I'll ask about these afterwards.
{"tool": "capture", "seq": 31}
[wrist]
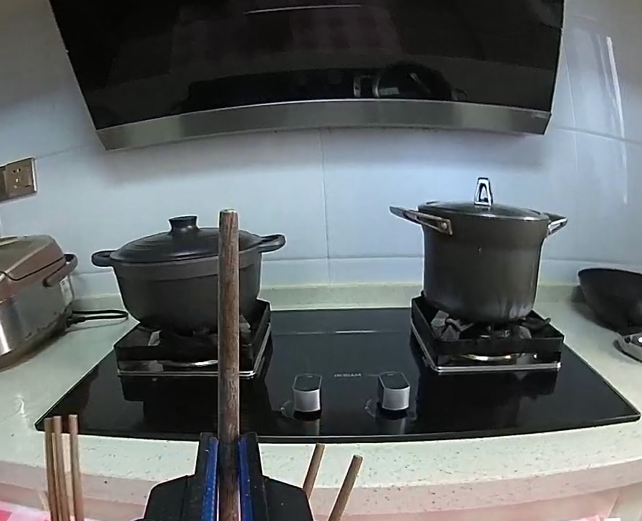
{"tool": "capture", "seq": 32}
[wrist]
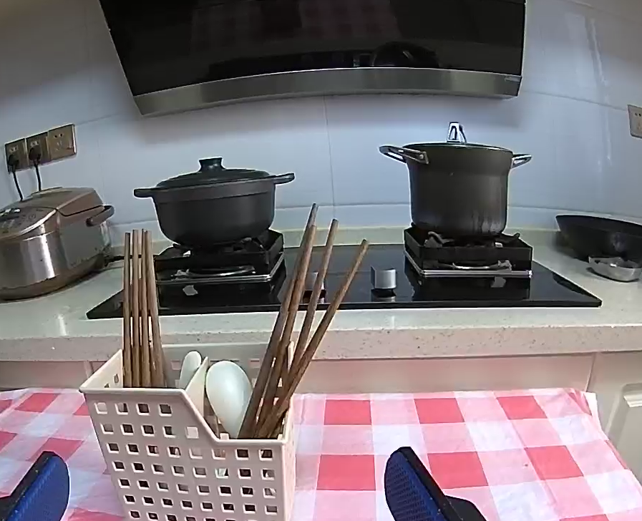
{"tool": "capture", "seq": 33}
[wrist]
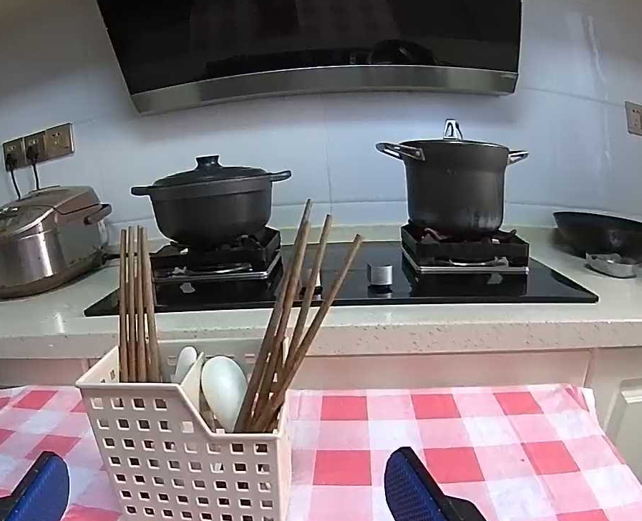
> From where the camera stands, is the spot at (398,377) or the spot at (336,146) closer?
the spot at (398,377)
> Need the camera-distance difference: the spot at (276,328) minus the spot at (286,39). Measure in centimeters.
around -53.3cm
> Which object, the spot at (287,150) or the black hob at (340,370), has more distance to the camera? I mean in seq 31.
the spot at (287,150)
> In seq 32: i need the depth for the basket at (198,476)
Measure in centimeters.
around 28.3cm
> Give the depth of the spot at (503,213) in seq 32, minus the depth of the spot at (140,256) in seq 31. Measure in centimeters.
16.7cm
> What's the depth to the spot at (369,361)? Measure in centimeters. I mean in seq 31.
around 63.7cm
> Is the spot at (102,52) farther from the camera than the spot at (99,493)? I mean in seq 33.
yep
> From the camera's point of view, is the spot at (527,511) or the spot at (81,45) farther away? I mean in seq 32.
the spot at (81,45)
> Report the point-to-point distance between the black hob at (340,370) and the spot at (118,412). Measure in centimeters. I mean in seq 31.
around 30.8cm
